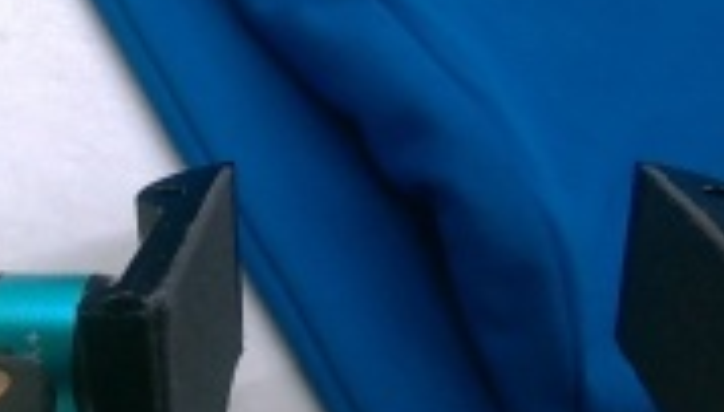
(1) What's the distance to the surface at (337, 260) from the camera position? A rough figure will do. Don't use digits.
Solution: One hundred fourteen millimetres.
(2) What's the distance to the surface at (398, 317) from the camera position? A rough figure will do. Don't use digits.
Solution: One hundred thirteen millimetres.
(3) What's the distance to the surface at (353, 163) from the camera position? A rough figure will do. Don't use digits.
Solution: One hundred twenty-six millimetres.
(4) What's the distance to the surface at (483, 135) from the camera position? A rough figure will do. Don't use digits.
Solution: One hundred twenty-two millimetres.
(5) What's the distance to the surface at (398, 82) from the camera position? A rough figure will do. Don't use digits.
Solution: One hundred twenty-three millimetres.
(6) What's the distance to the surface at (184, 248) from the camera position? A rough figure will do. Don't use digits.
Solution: Eighty millimetres.
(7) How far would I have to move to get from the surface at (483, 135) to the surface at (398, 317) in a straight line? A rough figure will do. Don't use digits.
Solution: Twenty-eight millimetres.
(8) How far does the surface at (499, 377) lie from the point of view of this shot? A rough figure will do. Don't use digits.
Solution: One hundred twelve millimetres.
